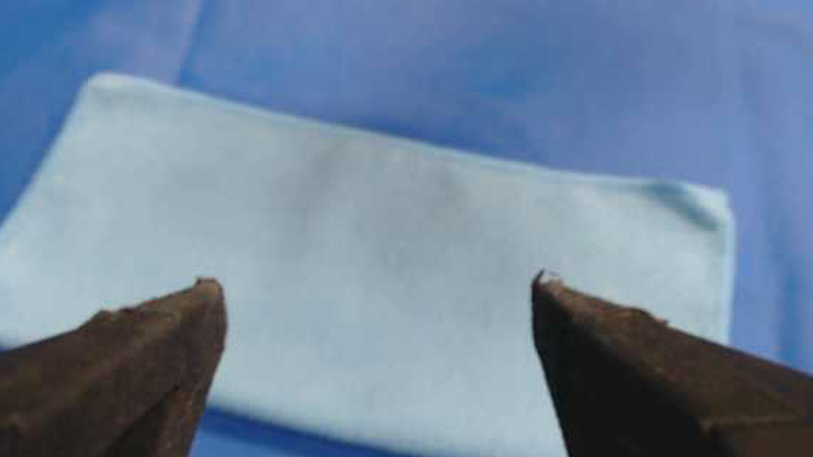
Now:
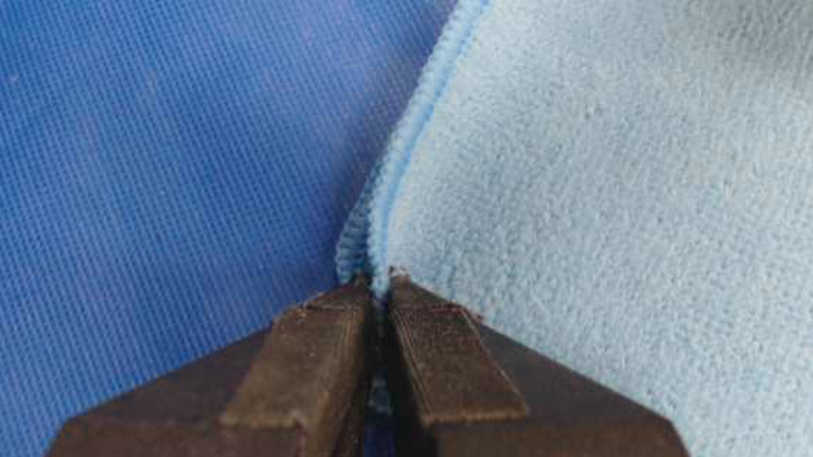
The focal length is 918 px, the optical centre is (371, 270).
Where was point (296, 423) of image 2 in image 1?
on the gripper
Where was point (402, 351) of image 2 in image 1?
on the gripper
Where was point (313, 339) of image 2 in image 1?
on the gripper
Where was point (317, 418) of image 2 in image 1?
on the gripper
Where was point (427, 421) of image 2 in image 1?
on the gripper
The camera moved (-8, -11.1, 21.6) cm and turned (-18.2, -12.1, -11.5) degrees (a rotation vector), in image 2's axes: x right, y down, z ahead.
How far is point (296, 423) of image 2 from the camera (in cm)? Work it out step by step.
Same point in image 1: it moves with the camera, so can't triangulate
Depth ≈ 9.0 cm
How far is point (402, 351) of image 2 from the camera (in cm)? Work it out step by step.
Same point in image 1: it moves with the camera, so can't triangulate
Depth ≈ 12.2 cm
